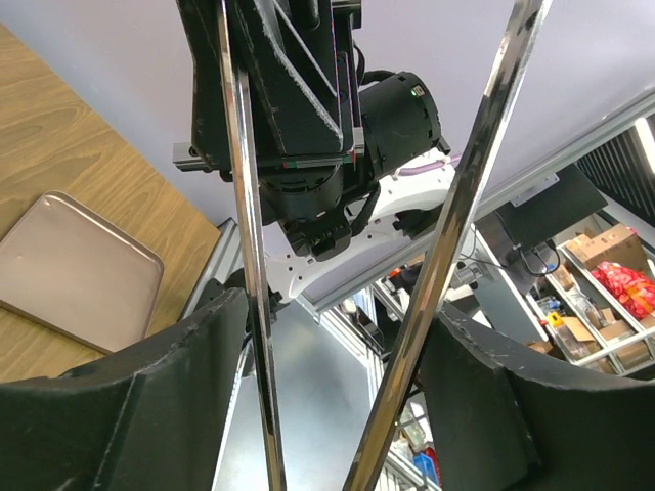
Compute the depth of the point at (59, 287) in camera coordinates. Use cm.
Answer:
46.3
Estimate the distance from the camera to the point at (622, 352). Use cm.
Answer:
330.0
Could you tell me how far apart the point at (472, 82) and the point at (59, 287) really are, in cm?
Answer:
73.9
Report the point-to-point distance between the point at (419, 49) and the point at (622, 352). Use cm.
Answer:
365.7
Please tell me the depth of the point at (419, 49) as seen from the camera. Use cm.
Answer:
71.1
